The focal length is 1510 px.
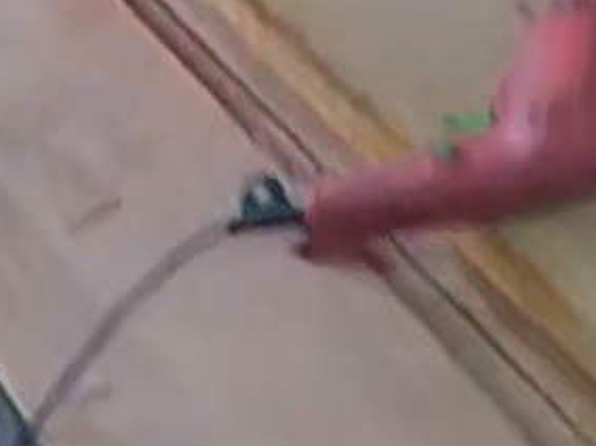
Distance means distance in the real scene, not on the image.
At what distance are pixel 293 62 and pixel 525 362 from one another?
10.45 inches

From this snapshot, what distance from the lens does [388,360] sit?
81.0 cm

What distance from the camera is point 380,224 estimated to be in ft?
2.721

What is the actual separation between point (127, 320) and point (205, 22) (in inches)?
10.54

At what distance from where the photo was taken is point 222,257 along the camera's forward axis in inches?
32.14

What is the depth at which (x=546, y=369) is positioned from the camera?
0.808 m

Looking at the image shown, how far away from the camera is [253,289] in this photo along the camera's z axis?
0.811 meters

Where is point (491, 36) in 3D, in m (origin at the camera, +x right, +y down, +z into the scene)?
(0.127, -0.123, 1.001)

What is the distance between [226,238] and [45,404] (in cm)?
13.9

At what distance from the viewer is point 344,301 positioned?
827mm

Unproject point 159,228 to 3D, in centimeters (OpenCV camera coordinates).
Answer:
(-8.1, 0.3, 87.2)

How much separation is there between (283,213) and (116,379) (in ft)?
0.424

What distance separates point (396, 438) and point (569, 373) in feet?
0.324

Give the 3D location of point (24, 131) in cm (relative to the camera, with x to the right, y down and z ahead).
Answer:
(-18.1, -6.1, 99.0)

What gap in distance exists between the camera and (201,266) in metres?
0.817

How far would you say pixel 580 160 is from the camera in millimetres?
770

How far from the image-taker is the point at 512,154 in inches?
30.49
